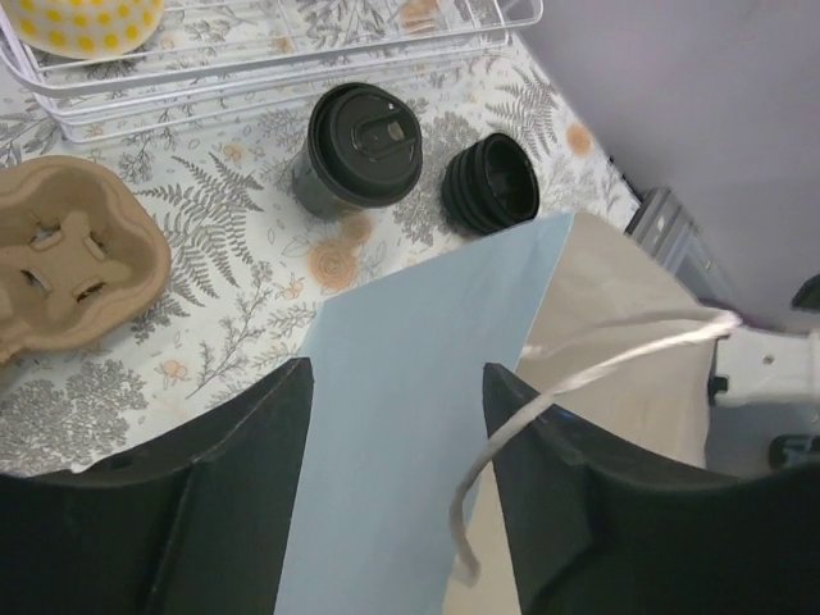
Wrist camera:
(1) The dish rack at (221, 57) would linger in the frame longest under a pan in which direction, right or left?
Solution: Left
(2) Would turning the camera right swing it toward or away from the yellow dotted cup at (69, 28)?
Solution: Away from
